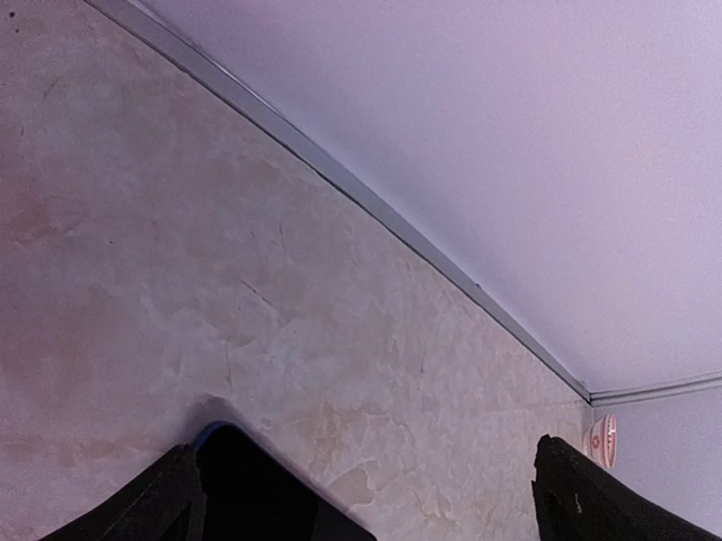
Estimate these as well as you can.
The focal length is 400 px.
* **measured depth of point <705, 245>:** 30 cm
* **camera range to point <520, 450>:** 42 cm
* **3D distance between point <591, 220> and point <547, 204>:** 5 cm
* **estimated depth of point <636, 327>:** 48 cm
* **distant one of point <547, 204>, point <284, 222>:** Point <547, 204>
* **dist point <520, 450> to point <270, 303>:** 37 cm
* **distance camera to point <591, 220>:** 31 cm
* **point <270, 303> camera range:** 21 cm
